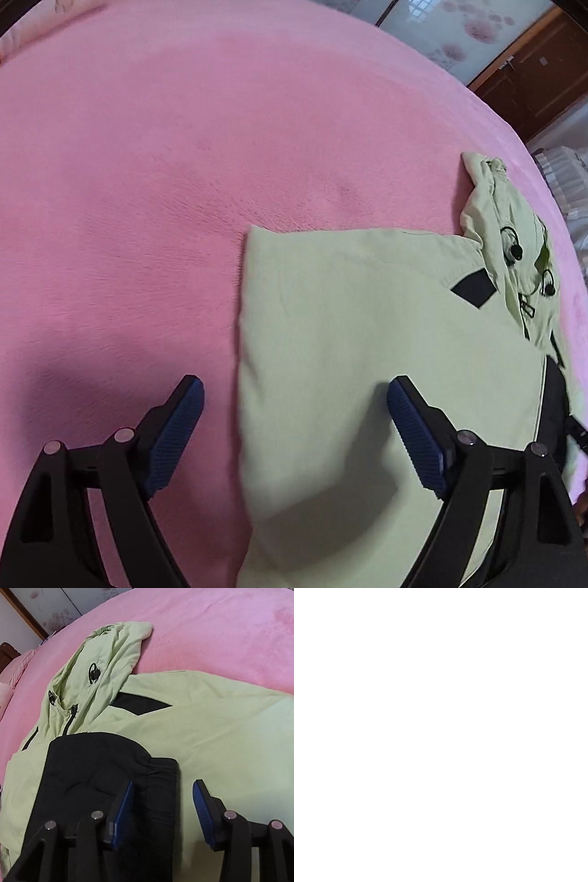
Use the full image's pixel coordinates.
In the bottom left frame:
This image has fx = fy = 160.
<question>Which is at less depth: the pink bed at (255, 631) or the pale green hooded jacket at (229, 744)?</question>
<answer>pale green hooded jacket</answer>
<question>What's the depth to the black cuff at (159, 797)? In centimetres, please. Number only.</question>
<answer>12.3</answer>
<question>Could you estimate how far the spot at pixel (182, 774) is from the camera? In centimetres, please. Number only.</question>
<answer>13.2</answer>
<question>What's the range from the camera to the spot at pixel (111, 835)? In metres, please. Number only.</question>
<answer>0.065</answer>
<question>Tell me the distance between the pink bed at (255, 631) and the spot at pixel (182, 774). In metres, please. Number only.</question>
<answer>0.246</answer>
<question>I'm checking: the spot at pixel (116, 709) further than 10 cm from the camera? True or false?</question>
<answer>true</answer>
